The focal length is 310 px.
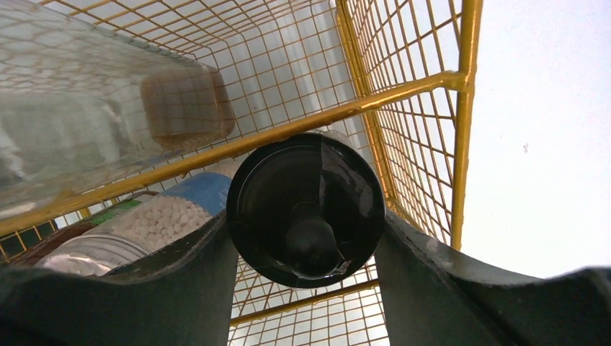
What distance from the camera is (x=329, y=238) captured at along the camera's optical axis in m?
0.11

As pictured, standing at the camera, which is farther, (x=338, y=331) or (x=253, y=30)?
(x=338, y=331)

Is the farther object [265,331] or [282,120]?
[265,331]

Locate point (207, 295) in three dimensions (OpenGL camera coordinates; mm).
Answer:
(-30, -36, -93)

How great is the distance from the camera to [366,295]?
1.012 feet

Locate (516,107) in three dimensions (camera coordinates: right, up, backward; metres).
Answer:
(0.180, 0.058, -0.265)

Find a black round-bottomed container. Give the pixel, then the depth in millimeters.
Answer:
(306, 210), 113 millimeters

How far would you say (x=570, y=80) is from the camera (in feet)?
0.85

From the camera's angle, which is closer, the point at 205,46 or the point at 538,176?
the point at 205,46

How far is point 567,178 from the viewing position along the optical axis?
0.28 metres

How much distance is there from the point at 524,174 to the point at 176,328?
1.011 ft

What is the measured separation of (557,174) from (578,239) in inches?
2.78

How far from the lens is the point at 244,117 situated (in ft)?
0.89

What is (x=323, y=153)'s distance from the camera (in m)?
0.11

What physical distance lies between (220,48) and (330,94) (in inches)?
3.98

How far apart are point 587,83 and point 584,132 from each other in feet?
0.14

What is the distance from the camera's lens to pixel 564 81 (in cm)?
26.0

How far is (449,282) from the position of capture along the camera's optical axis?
67 mm
